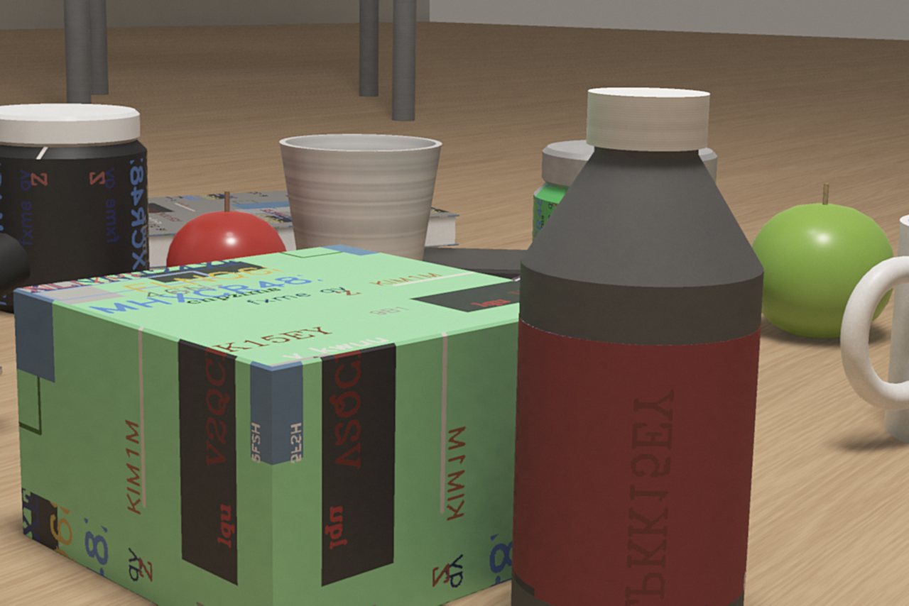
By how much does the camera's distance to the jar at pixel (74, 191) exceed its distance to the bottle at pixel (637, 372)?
39 cm
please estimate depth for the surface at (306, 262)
50 cm
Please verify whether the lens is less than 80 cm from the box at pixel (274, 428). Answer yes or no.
yes
